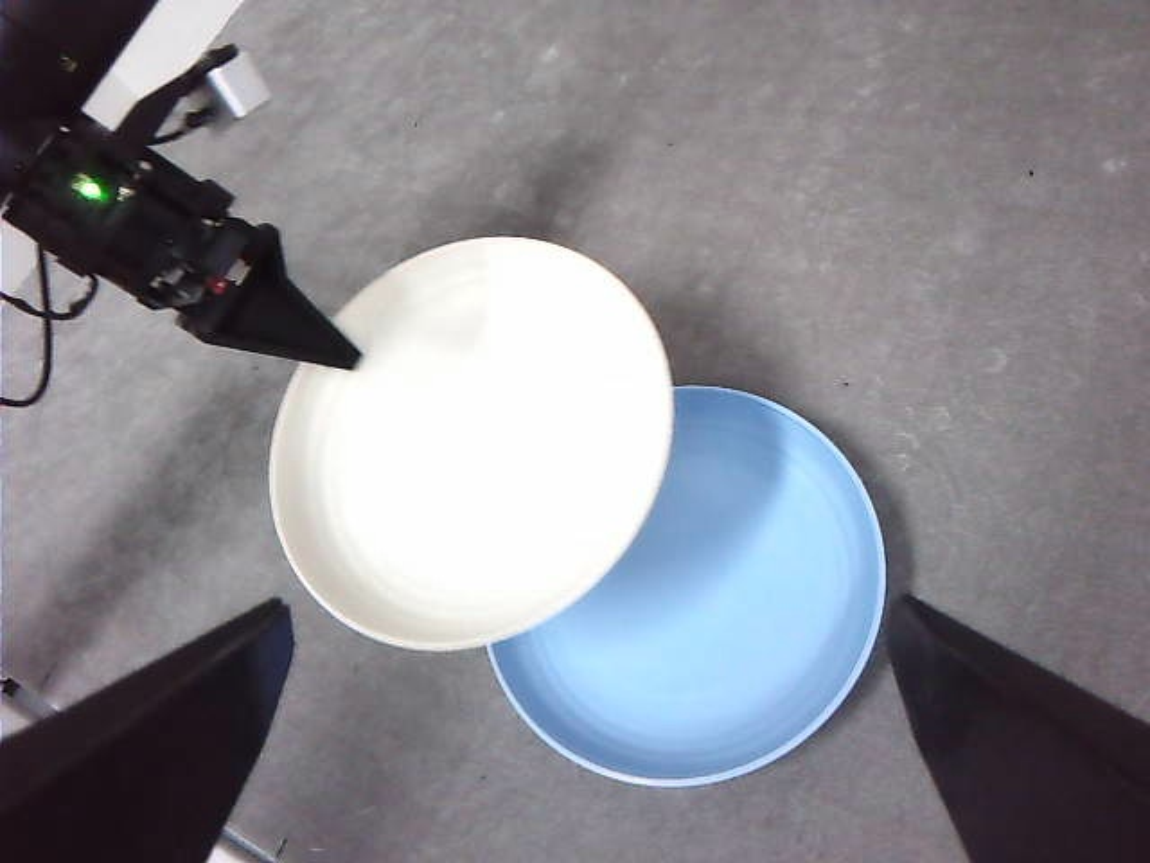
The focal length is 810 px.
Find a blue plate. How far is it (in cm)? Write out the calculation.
Pixel: (717, 612)
Endpoints: (597, 772), (833, 445)
Apparent span = sqrt((833 - 597)^2 + (772 - 445)^2) = 403 px
Physical span ≈ 19.1 cm
Depth = focal length * physical span / apparent span = 810 * 19.1 / 403 = 38.4 cm
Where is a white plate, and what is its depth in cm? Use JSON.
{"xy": [473, 443], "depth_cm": 40.5}
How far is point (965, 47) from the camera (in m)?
0.527
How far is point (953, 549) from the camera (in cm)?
38.3
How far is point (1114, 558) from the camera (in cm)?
35.8
